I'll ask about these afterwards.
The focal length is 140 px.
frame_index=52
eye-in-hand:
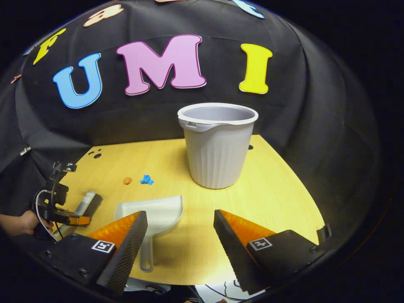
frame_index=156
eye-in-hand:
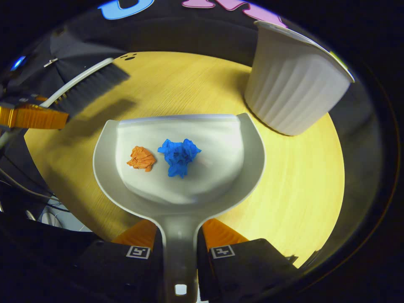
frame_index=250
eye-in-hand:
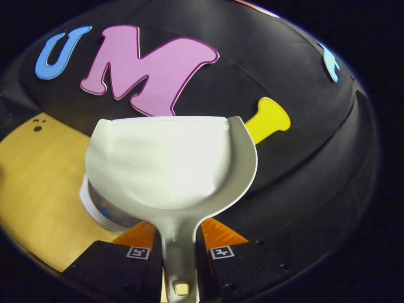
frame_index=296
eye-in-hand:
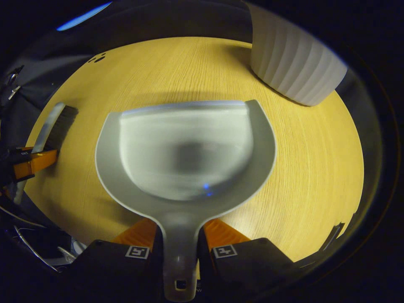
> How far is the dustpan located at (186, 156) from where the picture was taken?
Relative to the camera, the dustpan located at (186, 156) sits at a depth of 16.0cm.
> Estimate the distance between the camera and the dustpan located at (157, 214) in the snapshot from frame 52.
Looking through the camera, the dustpan located at (157, 214) in the snapshot from frame 52 is about 34.4cm away.
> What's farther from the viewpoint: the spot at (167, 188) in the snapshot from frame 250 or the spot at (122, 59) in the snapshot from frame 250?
From the camera's viewpoint, the farther of the spot at (167, 188) in the snapshot from frame 250 and the spot at (122, 59) in the snapshot from frame 250 is the spot at (122, 59) in the snapshot from frame 250.
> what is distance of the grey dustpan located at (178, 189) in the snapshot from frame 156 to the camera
The grey dustpan located at (178, 189) in the snapshot from frame 156 sits 15.6cm from the camera.
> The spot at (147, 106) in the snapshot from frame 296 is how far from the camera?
The spot at (147, 106) in the snapshot from frame 296 sits 18.5cm from the camera.
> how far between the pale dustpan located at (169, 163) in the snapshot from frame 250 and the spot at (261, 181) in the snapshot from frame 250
Straight-line distance, the pale dustpan located at (169, 163) in the snapshot from frame 250 to the spot at (261, 181) in the snapshot from frame 250: 48.5cm.
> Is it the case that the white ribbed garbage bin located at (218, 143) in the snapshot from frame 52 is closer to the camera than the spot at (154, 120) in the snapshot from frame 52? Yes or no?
Yes.
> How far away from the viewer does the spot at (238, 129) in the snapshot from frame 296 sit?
Seen from the camera, the spot at (238, 129) in the snapshot from frame 296 lies at a depth of 16.8cm.
